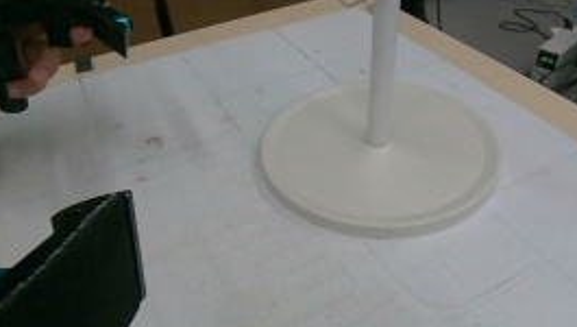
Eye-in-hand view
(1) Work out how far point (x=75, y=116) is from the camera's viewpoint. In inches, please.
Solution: Somewhere near 20.2 in.
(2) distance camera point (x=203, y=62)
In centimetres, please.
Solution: That's 58.6 cm.
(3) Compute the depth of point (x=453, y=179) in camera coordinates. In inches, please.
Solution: I'd estimate 14.3 in.
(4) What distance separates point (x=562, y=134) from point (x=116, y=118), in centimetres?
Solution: They're about 43.6 cm apart.
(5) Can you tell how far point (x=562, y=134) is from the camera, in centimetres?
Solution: It's roughly 41.8 cm from the lens.
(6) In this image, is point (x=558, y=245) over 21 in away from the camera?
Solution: nope
